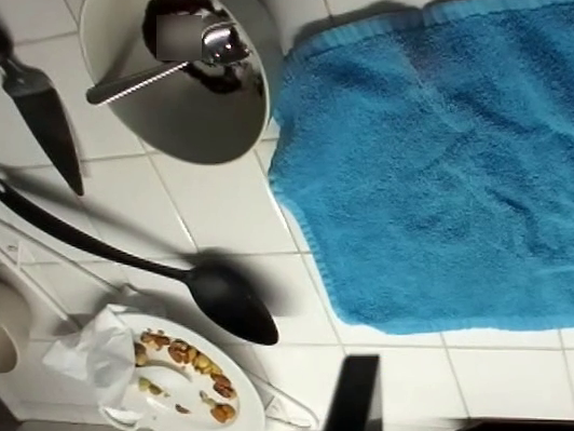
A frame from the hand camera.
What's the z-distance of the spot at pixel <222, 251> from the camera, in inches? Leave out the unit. 30.8
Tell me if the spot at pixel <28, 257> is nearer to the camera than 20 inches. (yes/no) no
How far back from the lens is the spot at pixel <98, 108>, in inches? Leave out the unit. 29.1
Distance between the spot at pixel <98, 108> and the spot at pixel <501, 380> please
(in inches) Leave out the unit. 17.1
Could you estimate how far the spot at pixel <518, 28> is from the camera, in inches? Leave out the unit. 20.2
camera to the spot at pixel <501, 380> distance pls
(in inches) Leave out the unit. 28.2
